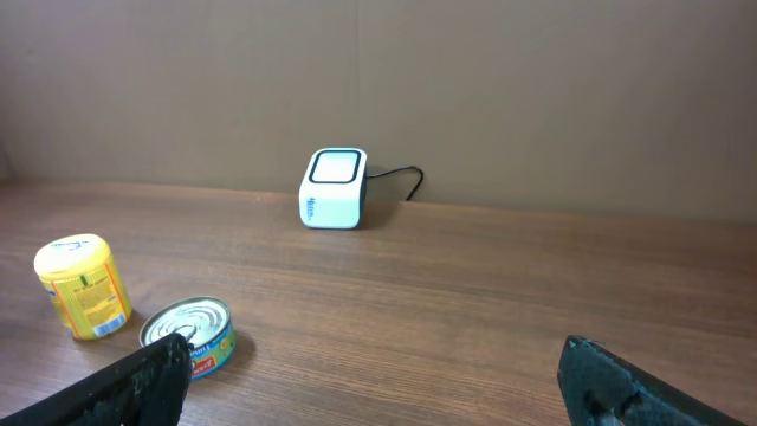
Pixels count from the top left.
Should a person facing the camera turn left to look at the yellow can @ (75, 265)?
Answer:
no
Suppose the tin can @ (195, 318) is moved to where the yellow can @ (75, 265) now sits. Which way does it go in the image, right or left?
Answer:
left
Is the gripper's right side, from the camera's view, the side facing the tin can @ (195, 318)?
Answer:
no
